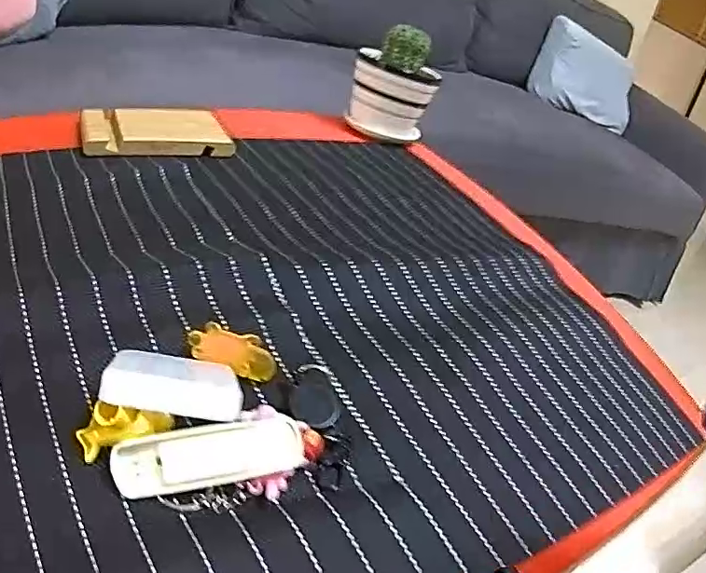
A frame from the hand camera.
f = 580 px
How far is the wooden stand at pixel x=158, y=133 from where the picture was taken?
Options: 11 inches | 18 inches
18 inches
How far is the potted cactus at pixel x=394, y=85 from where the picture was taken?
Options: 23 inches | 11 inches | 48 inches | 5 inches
23 inches
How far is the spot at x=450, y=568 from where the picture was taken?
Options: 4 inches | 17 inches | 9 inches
9 inches
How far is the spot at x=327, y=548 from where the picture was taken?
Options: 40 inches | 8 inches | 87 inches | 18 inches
8 inches
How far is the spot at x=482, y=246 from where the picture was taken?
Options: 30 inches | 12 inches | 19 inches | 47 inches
19 inches
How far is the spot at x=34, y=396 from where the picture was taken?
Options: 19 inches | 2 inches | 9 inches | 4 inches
9 inches
